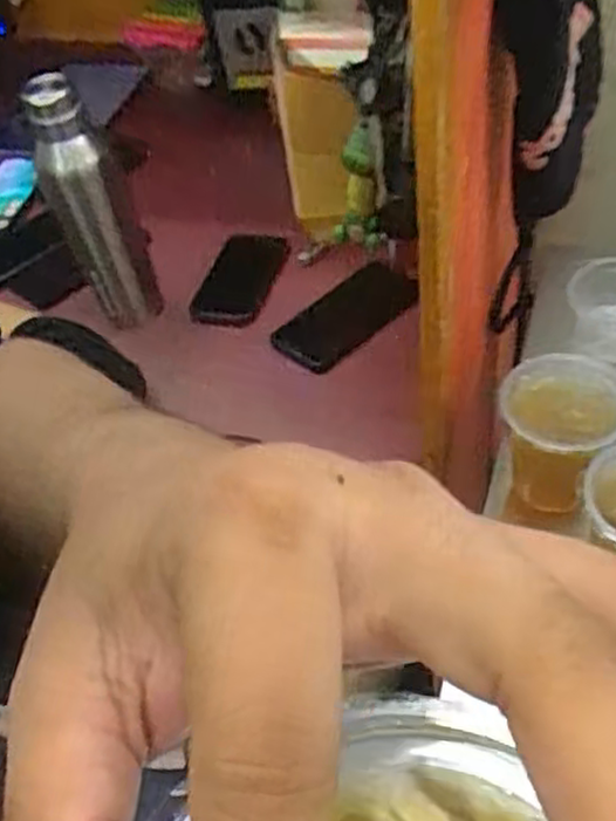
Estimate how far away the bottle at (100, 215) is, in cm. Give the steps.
Opposite edges: (30, 78), (153, 317)
Physical size ≈ 26.4 cm
Size in pixels = √((153 - 30)² + (317 - 78)²) = 269 px
Focal length ≈ 830 px
Depth = focal length · physical size / size in pixels = 830 · 26.4 / 269 = 81.5 cm
